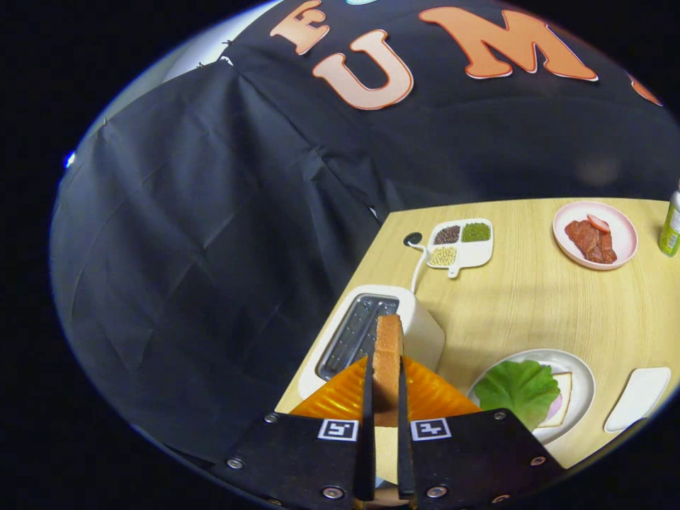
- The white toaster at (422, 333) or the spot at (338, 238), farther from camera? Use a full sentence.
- Out of the white toaster at (422, 333) and the spot at (338, 238), the one further from the camera is the spot at (338, 238).
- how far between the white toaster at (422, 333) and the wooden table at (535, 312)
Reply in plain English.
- Straight-line distance, the white toaster at (422, 333) to the wooden table at (535, 312): 0.217 m.
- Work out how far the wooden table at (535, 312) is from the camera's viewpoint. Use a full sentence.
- The range from the camera to the wooden table at (535, 312) is 0.277 m.
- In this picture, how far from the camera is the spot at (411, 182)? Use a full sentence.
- Judging by eye, the spot at (411, 182) is 0.842 m from the camera.
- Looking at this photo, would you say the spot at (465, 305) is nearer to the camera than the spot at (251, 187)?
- Yes
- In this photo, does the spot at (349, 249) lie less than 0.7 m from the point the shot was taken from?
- No
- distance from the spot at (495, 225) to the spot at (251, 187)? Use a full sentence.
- The spot at (495, 225) and the spot at (251, 187) are 0.814 m apart.
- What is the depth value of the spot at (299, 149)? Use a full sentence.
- In camera coordinates, the spot at (299, 149) has a depth of 0.865 m.
